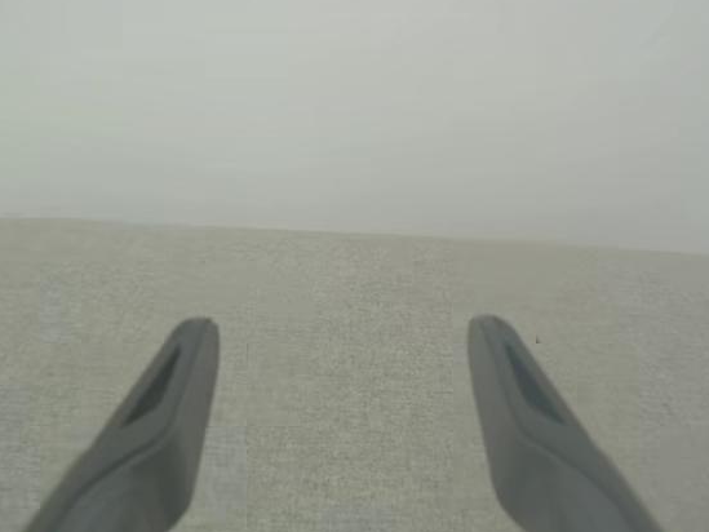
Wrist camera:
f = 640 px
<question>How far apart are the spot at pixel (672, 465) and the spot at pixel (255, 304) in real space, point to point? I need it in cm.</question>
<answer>22.5</answer>
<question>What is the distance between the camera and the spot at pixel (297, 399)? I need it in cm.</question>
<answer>28.8</answer>
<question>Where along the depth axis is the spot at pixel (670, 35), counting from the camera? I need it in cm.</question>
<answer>57.3</answer>
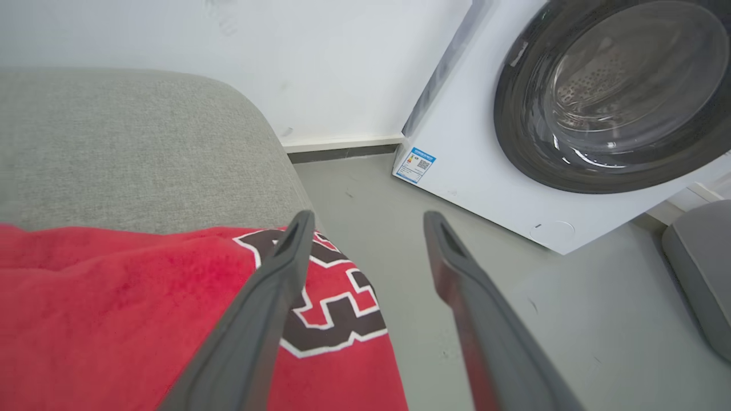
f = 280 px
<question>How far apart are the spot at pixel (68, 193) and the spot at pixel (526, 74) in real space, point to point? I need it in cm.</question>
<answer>60.9</answer>
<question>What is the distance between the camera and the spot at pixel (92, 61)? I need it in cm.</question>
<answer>36.8</answer>
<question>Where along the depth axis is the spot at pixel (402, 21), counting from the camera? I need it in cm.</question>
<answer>54.1</answer>
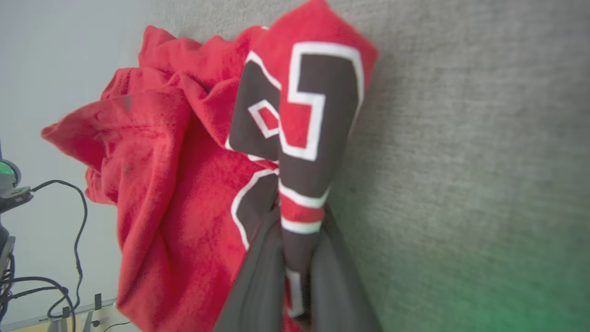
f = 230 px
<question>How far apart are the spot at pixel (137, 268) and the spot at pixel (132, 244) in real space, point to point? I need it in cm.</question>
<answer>1.2</answer>
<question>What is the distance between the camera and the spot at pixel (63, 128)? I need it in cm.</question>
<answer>12.6</answer>
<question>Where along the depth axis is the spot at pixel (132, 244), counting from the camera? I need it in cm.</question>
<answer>10.6</answer>
